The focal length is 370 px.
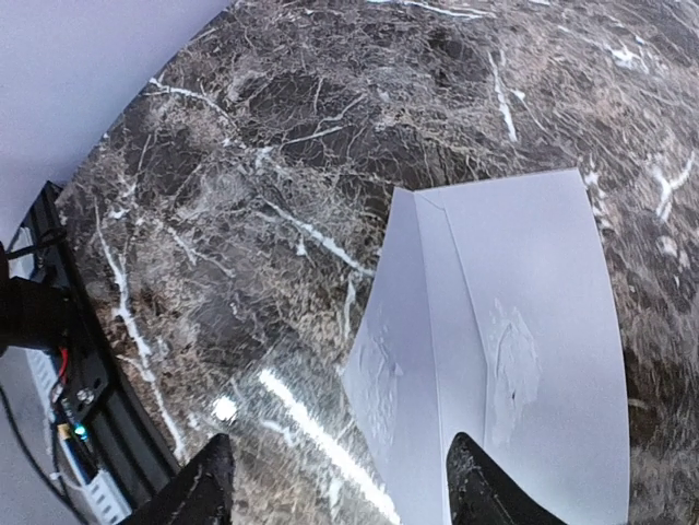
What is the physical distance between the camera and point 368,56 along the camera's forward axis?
273 mm

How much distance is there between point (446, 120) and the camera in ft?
0.776

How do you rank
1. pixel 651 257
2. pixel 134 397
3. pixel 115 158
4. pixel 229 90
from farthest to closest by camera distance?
1. pixel 115 158
2. pixel 229 90
3. pixel 134 397
4. pixel 651 257

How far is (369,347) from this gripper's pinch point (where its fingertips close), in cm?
12.0

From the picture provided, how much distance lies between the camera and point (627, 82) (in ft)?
0.662

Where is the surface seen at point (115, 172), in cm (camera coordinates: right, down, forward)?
(-23.2, -9.4, 33.2)

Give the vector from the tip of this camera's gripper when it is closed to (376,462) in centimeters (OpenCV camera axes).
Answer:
(2.1, 6.1, 9.8)

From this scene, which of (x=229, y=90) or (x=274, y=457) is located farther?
(x=229, y=90)

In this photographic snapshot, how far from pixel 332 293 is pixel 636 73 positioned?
0.288 meters

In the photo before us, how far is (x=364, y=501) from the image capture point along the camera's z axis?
0.613 feet

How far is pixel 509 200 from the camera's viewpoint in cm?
20.9

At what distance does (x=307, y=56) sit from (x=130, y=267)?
0.781ft

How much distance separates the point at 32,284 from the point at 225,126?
22.5 cm

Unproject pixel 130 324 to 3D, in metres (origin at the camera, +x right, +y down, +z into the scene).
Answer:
(-0.170, 0.050, 0.271)

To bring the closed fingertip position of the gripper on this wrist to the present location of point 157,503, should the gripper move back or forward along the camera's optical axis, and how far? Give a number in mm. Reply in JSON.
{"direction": "back", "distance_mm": 35}

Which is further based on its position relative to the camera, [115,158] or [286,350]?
[115,158]

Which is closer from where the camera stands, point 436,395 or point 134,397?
point 436,395

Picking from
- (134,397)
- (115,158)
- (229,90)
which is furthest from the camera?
(115,158)

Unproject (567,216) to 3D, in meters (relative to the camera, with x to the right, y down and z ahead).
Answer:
(0.137, -0.028, 0.196)

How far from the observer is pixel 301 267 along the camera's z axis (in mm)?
238

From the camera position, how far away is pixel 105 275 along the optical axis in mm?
296

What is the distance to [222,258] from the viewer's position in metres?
0.259

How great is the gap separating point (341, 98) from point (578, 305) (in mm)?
217

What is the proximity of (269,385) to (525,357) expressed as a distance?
0.153 m

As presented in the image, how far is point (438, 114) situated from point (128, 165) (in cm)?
29.4

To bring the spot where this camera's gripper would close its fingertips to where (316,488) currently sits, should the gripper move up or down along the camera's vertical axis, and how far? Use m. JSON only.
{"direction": "down", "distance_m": 0.083}

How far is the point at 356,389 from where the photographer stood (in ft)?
0.679
